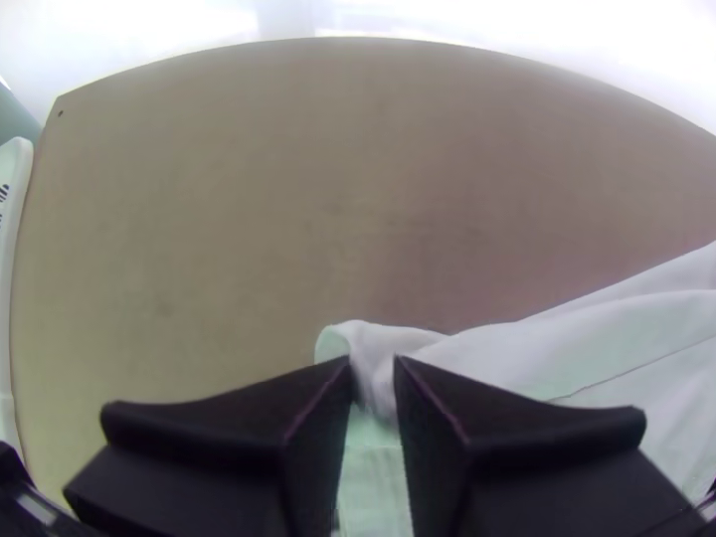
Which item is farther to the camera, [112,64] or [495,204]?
[112,64]

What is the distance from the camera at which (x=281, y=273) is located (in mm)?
172

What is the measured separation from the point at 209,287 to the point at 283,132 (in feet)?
0.32

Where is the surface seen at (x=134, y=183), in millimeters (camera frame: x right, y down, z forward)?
(-144, -55, 182)

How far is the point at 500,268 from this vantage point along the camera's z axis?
0.572 feet

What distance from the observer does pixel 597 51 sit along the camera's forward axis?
260 millimetres

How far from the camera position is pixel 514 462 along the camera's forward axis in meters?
0.04

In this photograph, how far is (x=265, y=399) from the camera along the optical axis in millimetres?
62

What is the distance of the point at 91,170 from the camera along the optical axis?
185 millimetres

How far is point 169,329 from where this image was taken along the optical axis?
165mm

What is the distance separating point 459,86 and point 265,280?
174mm

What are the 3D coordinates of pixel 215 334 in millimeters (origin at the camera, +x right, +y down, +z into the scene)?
(-74, 34, 165)

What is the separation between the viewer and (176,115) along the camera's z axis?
0.630 feet

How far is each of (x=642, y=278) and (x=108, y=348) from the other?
0.34 m

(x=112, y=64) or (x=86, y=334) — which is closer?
(x=86, y=334)

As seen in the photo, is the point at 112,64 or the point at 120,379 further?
the point at 112,64

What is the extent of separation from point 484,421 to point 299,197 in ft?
0.51
